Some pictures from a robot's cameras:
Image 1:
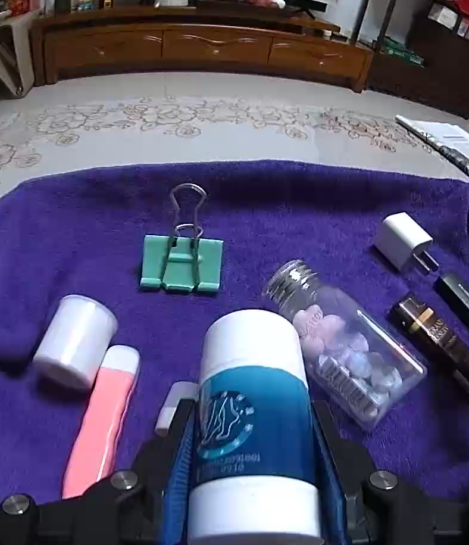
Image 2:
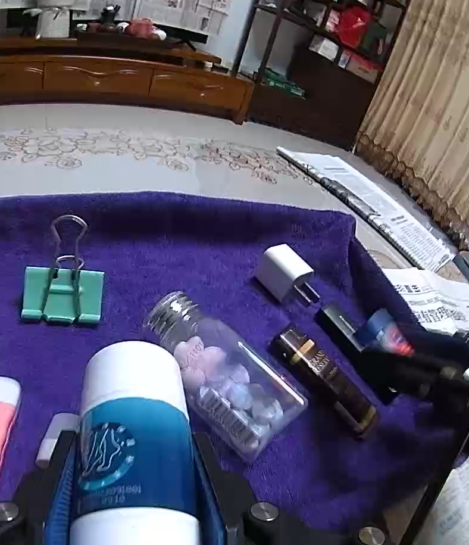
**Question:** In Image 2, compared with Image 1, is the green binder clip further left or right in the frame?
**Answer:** Left.

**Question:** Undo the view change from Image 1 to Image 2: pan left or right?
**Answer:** Left.

